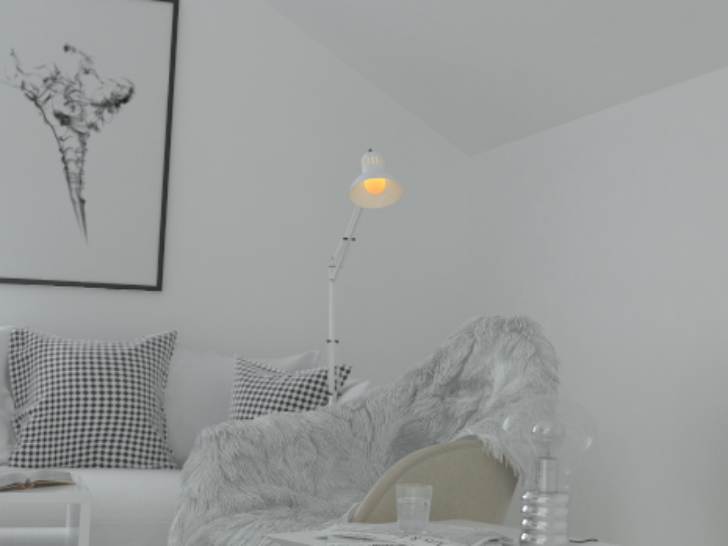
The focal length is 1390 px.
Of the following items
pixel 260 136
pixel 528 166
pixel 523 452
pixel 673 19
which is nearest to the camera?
pixel 523 452

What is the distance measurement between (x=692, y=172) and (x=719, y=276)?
321 millimetres

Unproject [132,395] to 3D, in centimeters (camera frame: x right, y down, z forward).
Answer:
(-72, 38, 446)

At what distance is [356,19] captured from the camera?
4.79 m

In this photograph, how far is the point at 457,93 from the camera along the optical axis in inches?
190

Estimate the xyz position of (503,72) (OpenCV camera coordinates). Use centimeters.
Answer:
(45, -64, 441)

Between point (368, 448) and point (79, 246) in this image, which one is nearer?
point (368, 448)

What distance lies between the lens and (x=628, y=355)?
3933mm

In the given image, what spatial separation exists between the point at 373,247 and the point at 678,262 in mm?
1794

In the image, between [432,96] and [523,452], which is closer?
[523,452]

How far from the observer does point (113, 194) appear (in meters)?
5.02

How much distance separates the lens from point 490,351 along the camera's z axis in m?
3.49

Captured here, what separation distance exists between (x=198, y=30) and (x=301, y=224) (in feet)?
2.64

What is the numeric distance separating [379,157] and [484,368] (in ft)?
1.98

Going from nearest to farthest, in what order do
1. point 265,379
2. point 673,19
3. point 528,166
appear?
point 673,19 < point 265,379 < point 528,166

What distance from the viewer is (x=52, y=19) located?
16.4 ft

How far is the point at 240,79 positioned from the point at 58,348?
1253 mm

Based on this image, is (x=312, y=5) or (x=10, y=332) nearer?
(x=10, y=332)

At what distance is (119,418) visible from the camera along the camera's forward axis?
14.4ft

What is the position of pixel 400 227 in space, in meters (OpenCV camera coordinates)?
(0.14, -0.17, 5.30)

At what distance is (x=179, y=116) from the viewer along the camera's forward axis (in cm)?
511

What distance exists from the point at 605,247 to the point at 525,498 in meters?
1.72

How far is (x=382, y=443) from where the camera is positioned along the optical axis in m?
3.51
